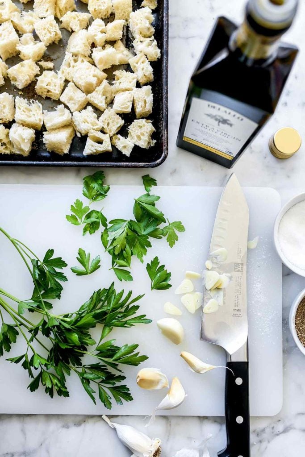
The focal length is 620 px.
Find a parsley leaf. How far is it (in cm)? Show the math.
Location: (158, 275)
Edge pixels: (152, 260), (165, 289)
Size in pixels = √((165 − 152)² + (289 − 260)²) = 32 px
True size ≈ 3.1 cm
Distance from the camera = focal length × true size / size in pixels = 620 × 3.1 / 32 = 60.1 cm
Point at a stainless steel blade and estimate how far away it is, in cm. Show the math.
Location: (233, 266)
Edge pixels: (228, 353), (233, 174)
Size in pixels = √((233 − 228)² + (353 − 174)²) = 179 px
True size ≈ 17.4 cm
Distance from the camera = focal length × true size / size in pixels = 620 × 17.4 / 179 = 60.3 cm
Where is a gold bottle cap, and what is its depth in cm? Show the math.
Location: (285, 143)
Edge pixels: (271, 153), (298, 132)
Size in pixels = √((298 − 271)² + (153 − 132)²) = 34 px
True size ≈ 3.5 cm
Distance from the camera = focal length × true size / size in pixels = 620 × 3.5 / 34 = 63.8 cm
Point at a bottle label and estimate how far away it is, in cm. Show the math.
Location: (217, 128)
Edge pixels: (188, 117), (247, 139)
Size in pixels = √((247 − 188)² + (139 − 117)²) = 63 px
True size ≈ 5.7 cm
Distance from the camera = focal length × true size / size in pixels = 620 × 5.7 / 63 = 56.1 cm
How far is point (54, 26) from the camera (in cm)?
62.4
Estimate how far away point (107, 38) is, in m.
0.628
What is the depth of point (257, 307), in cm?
62.4
